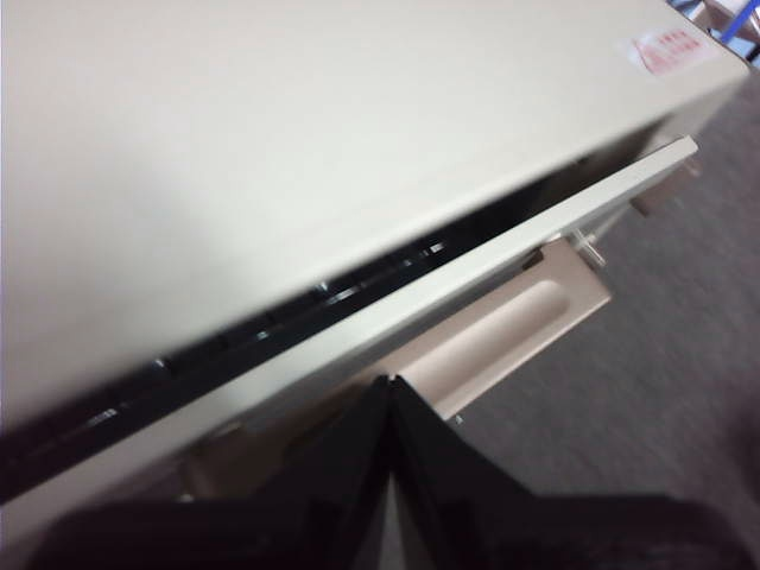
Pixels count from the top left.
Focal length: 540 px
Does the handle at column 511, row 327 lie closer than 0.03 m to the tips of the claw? No
